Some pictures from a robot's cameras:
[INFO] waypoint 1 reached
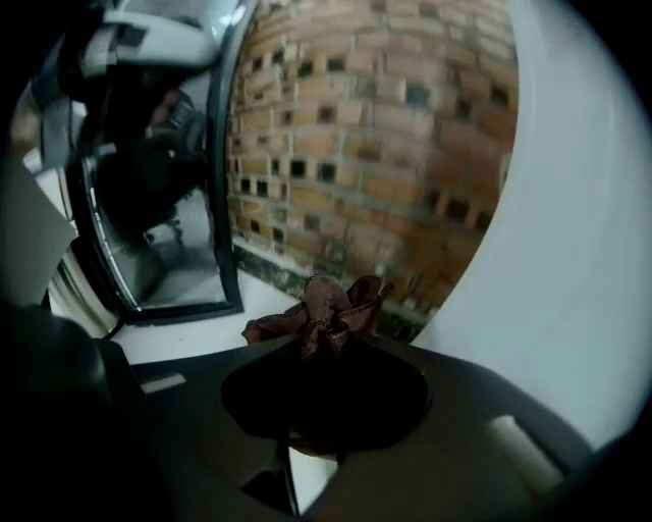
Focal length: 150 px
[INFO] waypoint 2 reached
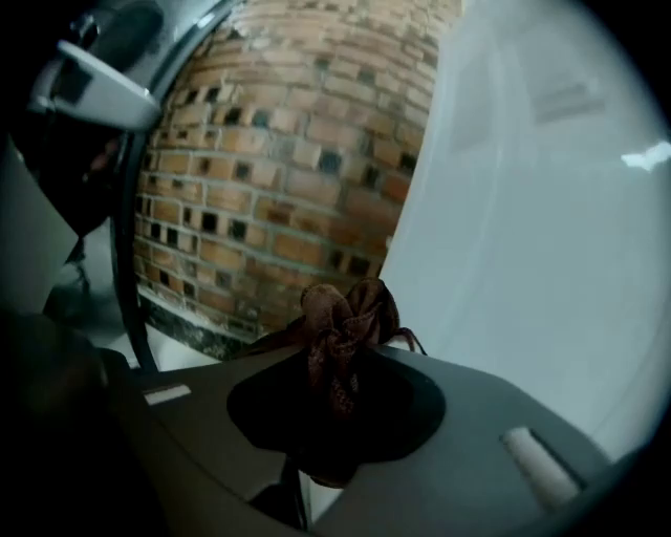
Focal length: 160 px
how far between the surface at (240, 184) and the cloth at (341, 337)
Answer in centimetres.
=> 34 cm
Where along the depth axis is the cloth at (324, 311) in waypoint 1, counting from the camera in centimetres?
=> 10 cm
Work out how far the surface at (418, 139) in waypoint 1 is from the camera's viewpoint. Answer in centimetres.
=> 21 cm
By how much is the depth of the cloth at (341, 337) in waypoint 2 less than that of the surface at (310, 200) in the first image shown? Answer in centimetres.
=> 25 cm
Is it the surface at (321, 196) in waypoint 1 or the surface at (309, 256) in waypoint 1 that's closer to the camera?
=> the surface at (321, 196) in waypoint 1
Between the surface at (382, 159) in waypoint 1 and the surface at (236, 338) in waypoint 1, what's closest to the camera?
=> the surface at (382, 159) in waypoint 1
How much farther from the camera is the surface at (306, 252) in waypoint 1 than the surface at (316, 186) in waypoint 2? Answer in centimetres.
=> 13 cm
